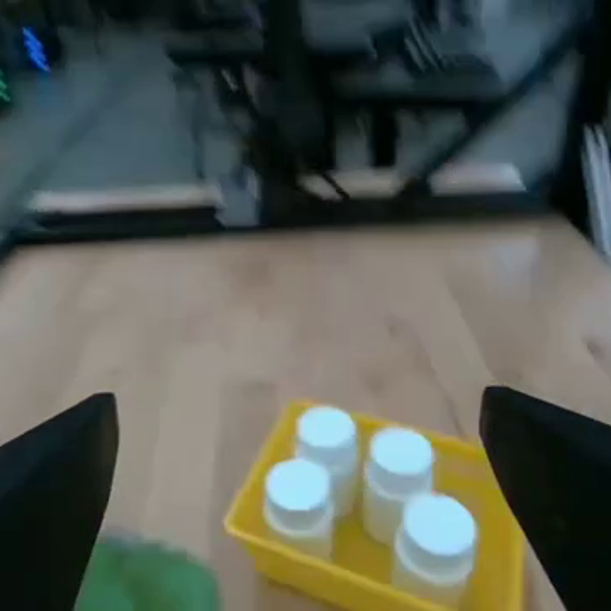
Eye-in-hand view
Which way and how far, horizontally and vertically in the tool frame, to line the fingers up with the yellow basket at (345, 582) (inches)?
You'd move 1.7 inches to the right and 7.0 inches down.
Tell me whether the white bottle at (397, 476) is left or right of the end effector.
It's right for the white bottle at (397, 476).
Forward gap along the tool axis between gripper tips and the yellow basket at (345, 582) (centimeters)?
12.6 centimeters.
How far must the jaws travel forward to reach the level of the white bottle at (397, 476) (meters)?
Roughly 0.169 meters ahead of the tips.
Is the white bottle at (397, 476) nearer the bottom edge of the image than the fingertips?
Yes.
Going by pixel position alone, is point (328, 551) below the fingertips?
Yes.
